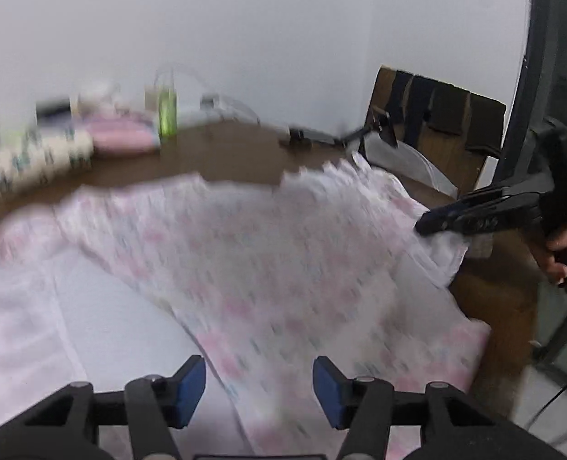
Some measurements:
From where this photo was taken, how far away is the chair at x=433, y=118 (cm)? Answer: 86.0 cm
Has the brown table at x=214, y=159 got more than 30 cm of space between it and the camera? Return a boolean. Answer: true
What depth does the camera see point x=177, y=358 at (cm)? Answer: 18.3 cm
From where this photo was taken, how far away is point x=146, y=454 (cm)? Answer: 5.4 cm
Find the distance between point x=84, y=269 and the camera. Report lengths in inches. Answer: 9.3 in
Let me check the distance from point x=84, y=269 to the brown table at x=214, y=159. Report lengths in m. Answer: 0.299 m
